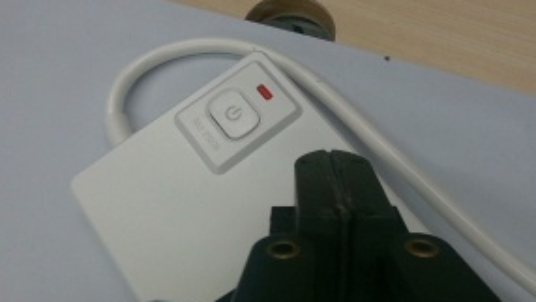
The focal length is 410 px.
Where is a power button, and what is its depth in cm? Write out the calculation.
Pixel: (231, 111)
Opposite edges: (218, 125), (248, 102)
Size in the image = √((248 - 218)² + (125 - 102)²) = 38 px
True size ≈ 1.3 cm
Depth = focal length · true size / size in the image = 410 · 1.3 / 38 = 14.0 cm
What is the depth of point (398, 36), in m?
0.212
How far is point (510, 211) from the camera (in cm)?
15.5
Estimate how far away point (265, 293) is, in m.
0.063
